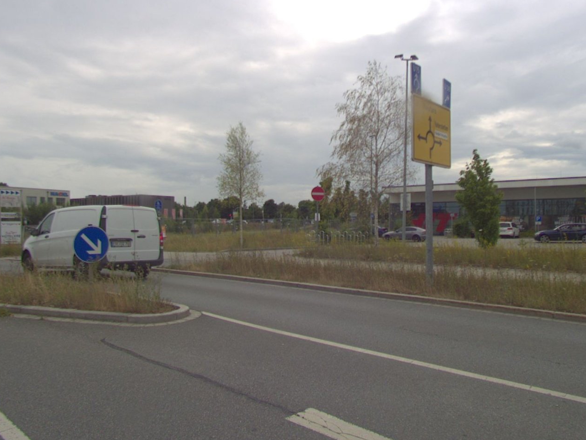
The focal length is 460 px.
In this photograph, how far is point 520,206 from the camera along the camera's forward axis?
57.2m

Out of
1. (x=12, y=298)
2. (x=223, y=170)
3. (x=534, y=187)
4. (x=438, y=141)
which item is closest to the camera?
(x=12, y=298)

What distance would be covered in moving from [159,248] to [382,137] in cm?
1023

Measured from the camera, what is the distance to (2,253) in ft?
76.1

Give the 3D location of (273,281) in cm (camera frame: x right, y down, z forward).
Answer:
(-46, 143, 1120)

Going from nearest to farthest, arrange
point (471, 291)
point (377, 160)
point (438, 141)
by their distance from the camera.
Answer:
point (471, 291), point (438, 141), point (377, 160)

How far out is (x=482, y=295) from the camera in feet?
27.6

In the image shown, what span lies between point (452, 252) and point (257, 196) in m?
13.2

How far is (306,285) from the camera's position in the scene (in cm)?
1053

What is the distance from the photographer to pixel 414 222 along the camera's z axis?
6502 cm

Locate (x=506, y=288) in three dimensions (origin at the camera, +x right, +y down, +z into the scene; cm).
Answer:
(446, 139, 963)

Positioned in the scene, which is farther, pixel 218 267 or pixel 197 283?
pixel 218 267

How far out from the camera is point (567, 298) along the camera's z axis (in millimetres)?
7659

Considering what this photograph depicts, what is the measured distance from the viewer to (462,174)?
21535 millimetres

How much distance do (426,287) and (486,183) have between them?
42.5ft

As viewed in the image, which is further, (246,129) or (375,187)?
(246,129)

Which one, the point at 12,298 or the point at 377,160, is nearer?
the point at 12,298

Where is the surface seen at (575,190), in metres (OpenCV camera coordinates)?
(33.22, -3.40, 53.94)

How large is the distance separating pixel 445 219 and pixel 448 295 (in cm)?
5674

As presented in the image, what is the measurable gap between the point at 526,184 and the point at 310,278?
49128 mm

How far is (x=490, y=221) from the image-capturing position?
69.4ft

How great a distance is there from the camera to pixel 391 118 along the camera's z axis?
61.5 ft

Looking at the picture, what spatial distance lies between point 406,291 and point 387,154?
30.8ft
